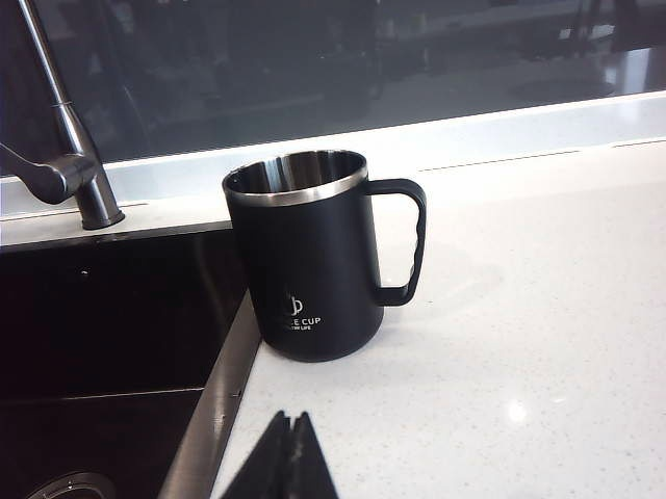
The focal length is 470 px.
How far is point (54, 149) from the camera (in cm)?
61.0
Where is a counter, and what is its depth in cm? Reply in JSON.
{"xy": [520, 344], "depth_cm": 27.7}
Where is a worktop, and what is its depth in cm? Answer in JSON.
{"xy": [500, 344], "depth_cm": 27.9}
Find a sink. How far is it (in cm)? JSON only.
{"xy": [213, 411], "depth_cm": 25.6}
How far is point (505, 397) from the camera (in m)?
0.241
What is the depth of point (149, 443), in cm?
49.4
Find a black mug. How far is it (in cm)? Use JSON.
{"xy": [308, 266], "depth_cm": 25.2}
